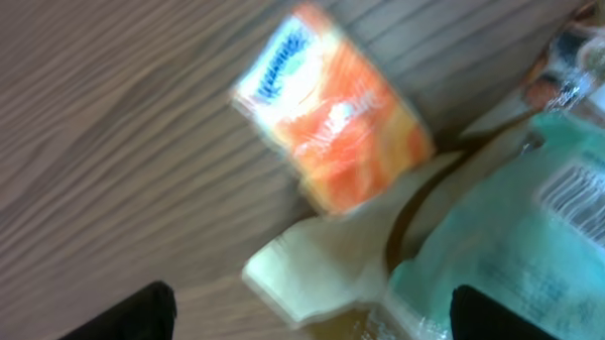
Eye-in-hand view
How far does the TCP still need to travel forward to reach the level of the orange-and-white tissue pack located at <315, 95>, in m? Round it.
about 0.05 meters
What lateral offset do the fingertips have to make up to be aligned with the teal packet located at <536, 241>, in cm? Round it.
right: 6 centimeters
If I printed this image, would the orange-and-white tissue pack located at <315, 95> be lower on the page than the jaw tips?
no
